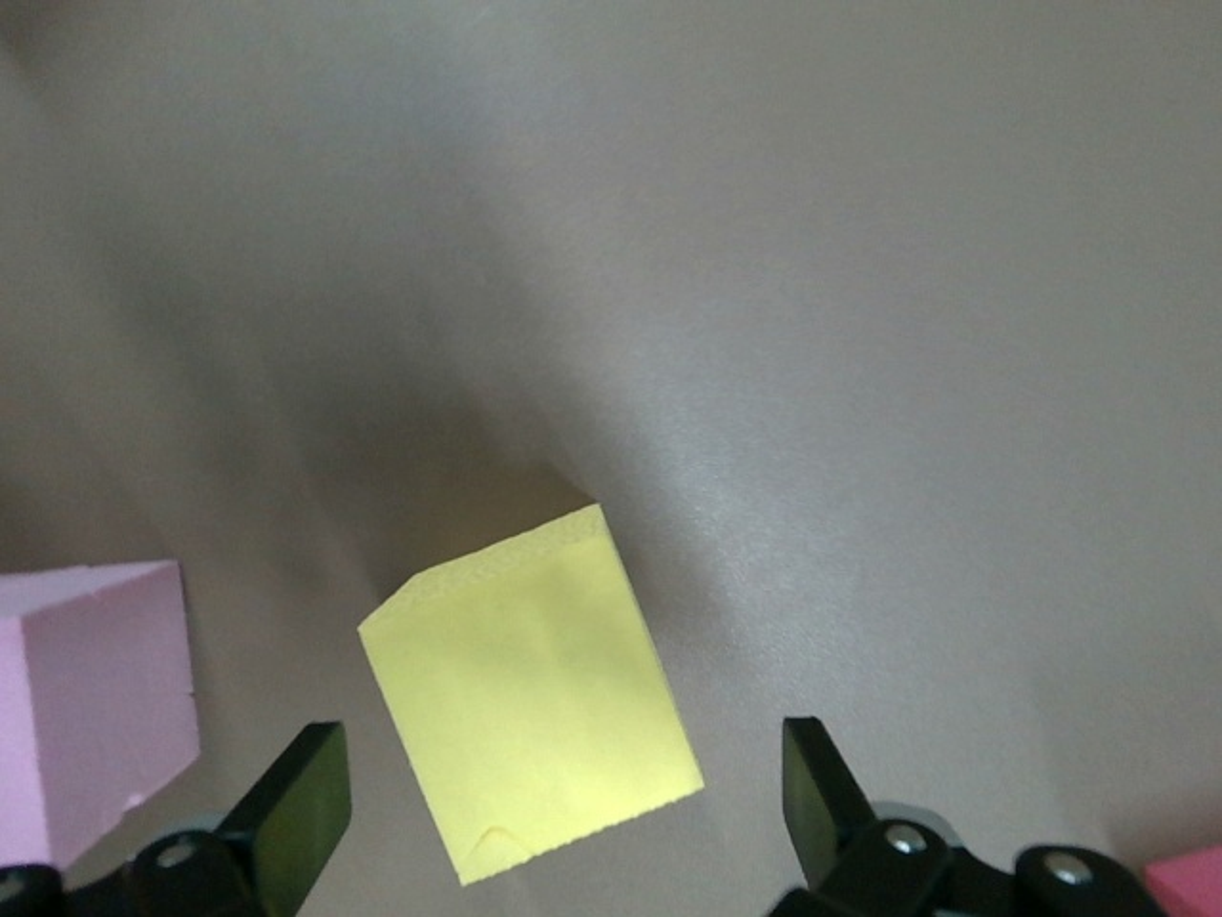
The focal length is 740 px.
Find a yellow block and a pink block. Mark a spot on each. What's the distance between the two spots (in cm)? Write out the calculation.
Yellow block: pixel (510, 654), depth ~ 15.9 cm
Pink block: pixel (100, 730), depth ~ 17.7 cm
Difference in the image plane ~ 10.5 cm
Depth difference = 17.7 - 15.9 = 1.8 cm
Distance = sqrt(difference in the image plane**2 + depth difference**2) = sqrt(10.5**2 + 1.8**2) = 10.7 cm
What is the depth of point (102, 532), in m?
0.213
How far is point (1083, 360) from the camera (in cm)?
22.4
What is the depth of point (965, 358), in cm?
22.3
